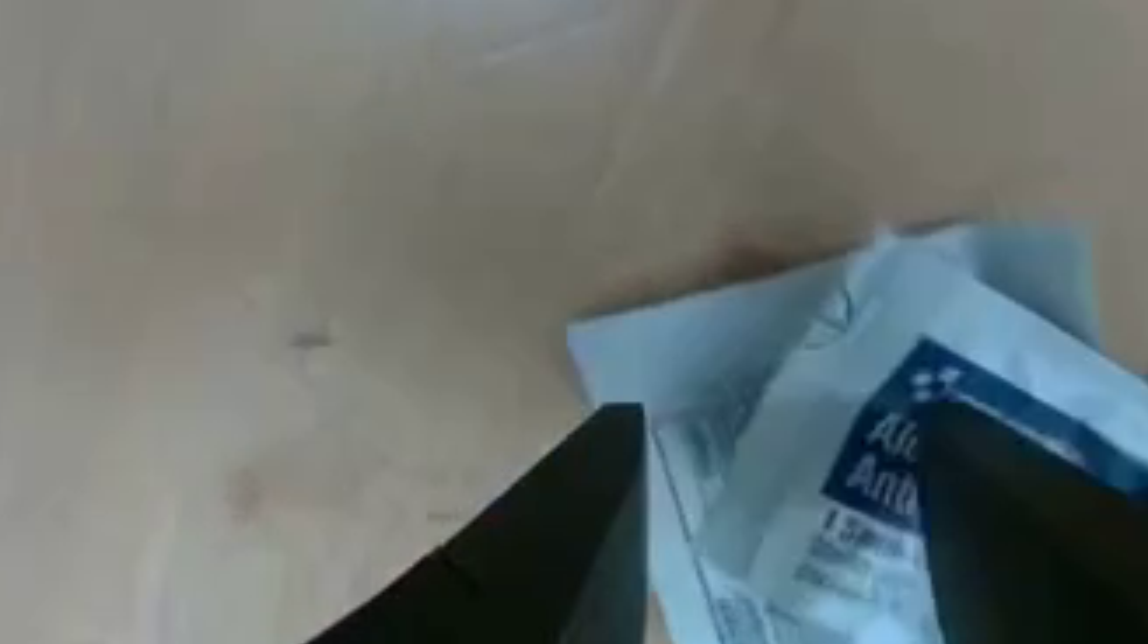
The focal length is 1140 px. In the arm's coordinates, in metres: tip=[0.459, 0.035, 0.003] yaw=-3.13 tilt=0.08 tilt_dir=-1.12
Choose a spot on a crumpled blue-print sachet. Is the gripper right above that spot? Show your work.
Crumpled blue-print sachet: pixel (820, 439)
Where the gripper would land: (808, 460)
Offset right in the picture ≈ 0.001 m
Offset up in the picture ≈ 0.002 m
Picture right, in the arm's axes = (cos(yaw), sin(yaw)) = (cos(-3.13), sin(-3.13)) = (-1.000, -0.012)
Picture up, in the arm's axes = (-sin(yaw), cos(yaw)) = (0.012, -1.000)
Move = offset right × picture right + offset up × picture up = 0.001 × (-1.000, -0.012) + 0.002 × (0.012, -1.000) = (-0.001, -0.002) m
New position = tip + move = (0.459, 0.035) + (-0.001, -0.002) = (0.458, 0.033) m
Length of the move = √((-0.001)² + (-0.002)²) = 0.002 m
Lined up (within 0.02 m)? 0.002 < 0.02, so yes
